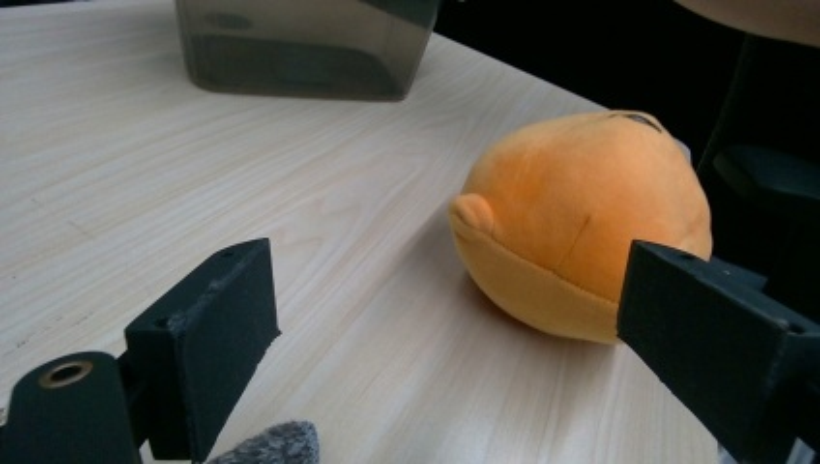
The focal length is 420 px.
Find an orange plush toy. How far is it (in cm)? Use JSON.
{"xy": [583, 186], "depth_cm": 18.1}
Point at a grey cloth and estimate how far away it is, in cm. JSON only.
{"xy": [285, 445], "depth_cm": 14.4}
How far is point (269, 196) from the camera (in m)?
0.26
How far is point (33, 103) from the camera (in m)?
0.27
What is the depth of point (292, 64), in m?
0.34
